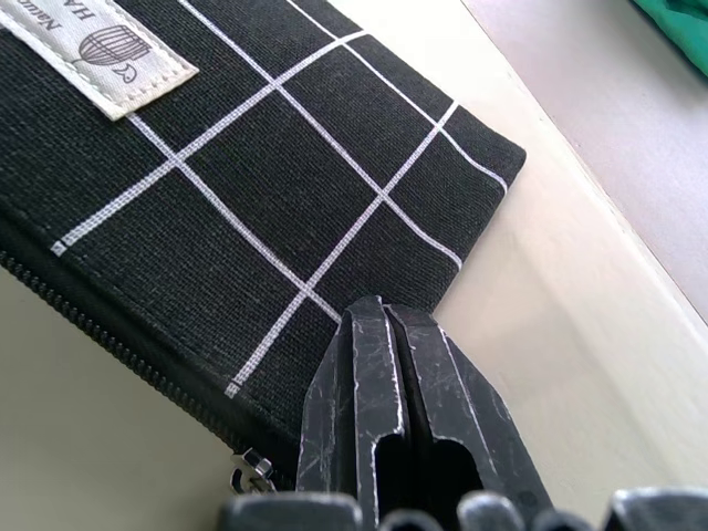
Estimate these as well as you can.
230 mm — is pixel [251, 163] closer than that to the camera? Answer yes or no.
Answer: Yes
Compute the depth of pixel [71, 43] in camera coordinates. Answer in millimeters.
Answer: 95 mm
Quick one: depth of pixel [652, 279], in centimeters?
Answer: 13.7 cm
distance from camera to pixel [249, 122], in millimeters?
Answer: 107 mm
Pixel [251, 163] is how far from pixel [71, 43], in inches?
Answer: 1.8 in
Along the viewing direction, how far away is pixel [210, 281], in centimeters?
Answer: 8.8 cm
